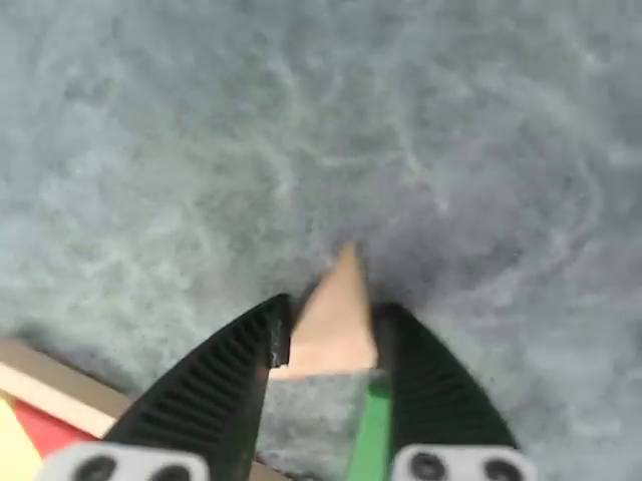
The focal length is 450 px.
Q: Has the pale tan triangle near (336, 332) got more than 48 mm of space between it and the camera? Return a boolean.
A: True
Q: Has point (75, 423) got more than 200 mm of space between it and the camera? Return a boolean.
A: False
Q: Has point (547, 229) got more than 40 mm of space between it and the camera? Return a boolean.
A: True
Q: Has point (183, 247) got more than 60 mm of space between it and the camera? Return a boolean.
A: True
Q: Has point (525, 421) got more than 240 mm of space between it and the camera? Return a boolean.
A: False
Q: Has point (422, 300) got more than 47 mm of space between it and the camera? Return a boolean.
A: True
